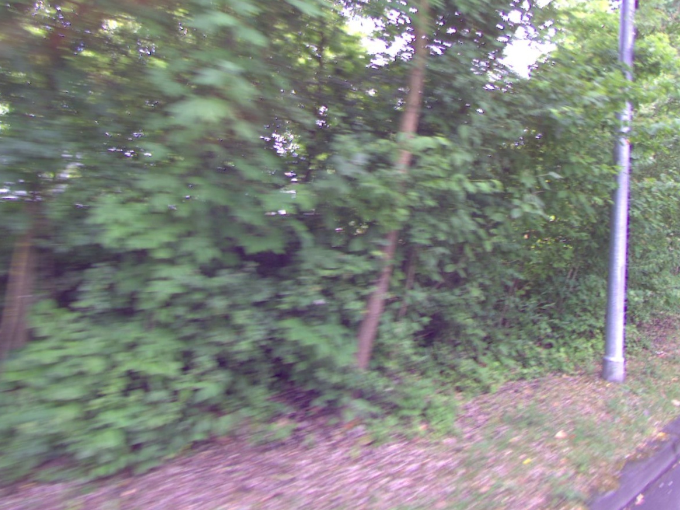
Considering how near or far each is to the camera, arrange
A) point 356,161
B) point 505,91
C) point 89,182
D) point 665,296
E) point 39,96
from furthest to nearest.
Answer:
1. point 665,296
2. point 505,91
3. point 356,161
4. point 89,182
5. point 39,96

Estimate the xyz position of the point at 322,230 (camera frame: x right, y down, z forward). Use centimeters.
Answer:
(-12, -15, 370)

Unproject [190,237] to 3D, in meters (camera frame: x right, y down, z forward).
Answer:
(-0.77, -0.09, 2.92)

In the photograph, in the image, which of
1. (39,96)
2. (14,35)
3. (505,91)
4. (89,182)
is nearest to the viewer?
(14,35)

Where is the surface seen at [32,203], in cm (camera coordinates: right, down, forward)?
(-166, -26, 294)

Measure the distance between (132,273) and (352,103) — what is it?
1830 mm

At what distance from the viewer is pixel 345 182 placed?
305 centimetres

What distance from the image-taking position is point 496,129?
160 inches

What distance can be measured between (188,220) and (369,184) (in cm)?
106

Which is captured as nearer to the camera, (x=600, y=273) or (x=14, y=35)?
(x=14, y=35)

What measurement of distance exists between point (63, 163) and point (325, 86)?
1907mm

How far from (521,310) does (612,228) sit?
3.89 ft

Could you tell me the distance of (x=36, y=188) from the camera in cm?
295

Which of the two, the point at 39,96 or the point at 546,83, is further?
the point at 546,83

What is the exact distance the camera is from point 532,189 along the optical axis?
462 centimetres

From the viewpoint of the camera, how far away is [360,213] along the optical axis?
11.2ft

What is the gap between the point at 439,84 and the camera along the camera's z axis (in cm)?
355

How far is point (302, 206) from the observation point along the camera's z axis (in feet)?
9.95

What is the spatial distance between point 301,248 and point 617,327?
536cm

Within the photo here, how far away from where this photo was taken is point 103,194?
3.04m

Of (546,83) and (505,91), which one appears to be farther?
(546,83)

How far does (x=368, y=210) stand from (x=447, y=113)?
96cm

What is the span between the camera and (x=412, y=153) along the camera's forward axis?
3.86 meters
